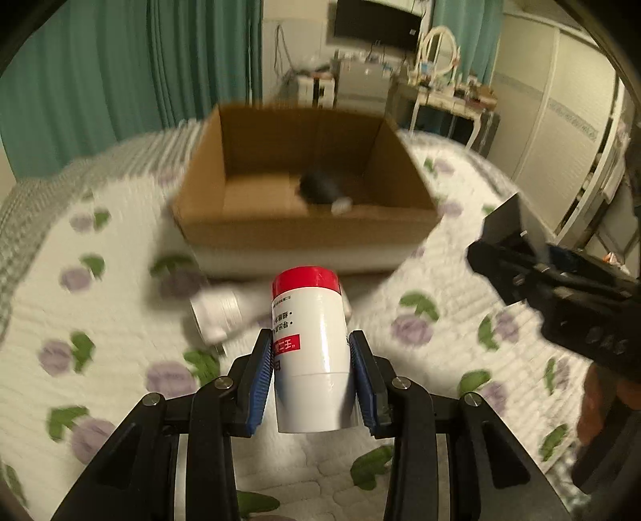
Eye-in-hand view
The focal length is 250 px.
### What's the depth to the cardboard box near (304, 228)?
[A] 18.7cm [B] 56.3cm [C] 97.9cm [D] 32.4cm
A

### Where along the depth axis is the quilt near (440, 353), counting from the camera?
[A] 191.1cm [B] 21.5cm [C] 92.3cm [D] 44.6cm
B

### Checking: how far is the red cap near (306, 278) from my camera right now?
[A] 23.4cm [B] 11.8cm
B

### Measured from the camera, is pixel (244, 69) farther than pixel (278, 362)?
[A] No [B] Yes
B

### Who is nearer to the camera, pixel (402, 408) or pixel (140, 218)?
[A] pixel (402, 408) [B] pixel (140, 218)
A

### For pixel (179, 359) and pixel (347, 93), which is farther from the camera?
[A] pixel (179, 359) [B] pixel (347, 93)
B

